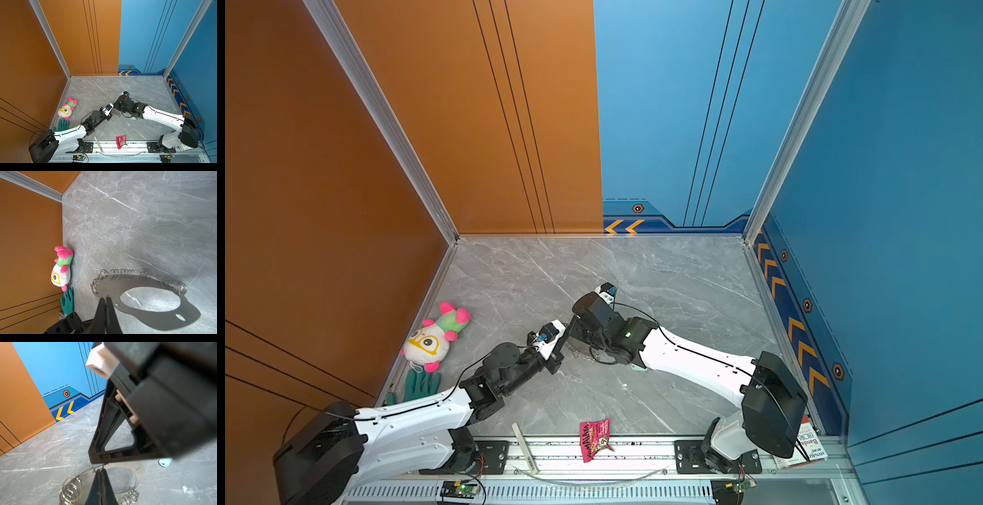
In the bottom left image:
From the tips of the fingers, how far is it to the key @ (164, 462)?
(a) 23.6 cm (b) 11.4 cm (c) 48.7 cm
(a) 23.6 cm
